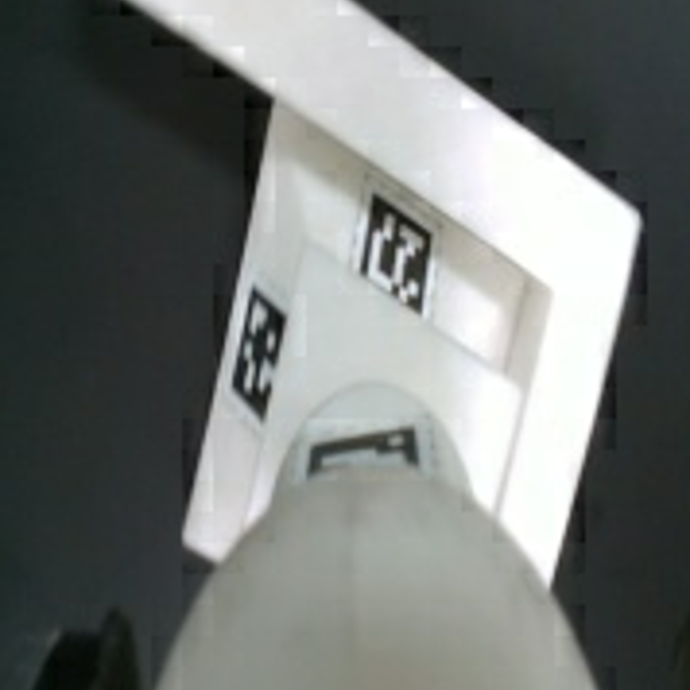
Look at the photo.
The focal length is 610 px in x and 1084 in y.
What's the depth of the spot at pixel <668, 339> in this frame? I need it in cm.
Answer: Looks like 21.1 centimeters.
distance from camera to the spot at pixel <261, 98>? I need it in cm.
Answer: Depth: 20.0 centimeters.
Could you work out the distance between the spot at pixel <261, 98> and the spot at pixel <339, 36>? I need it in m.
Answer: Roughly 0.039 meters.
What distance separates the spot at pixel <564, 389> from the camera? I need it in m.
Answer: The depth is 0.182 meters.
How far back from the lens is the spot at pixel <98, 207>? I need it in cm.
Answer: It's about 20.1 centimeters away.
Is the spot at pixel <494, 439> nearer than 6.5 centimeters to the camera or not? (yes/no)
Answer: No.
